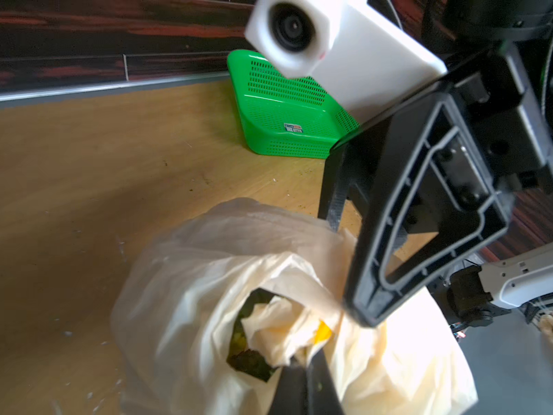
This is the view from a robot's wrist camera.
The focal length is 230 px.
Does the camera see point (123, 180) from a shorter distance than point (95, 349)?
(a) No
(b) Yes
a

From this vantage point, how far off is point (522, 85)?
(a) 1.1 in
(b) 3.1 in
(c) 1.8 in
b

Give me the direct distance from point (123, 180) to point (522, 85).
(a) 33.4 in
(b) 18.5 in
b

From where this photo was taken, how far away is point (52, 277)?
(a) 20.8 in
(b) 12.4 in
(c) 35.2 in
(d) 59.3 in
b

Looking at this photo, what's the depth of point (320, 205)?
(a) 10.1 in
(b) 5.0 in
b

Report the depth value at point (258, 146).
(a) 20.0 in
(b) 11.2 in
a

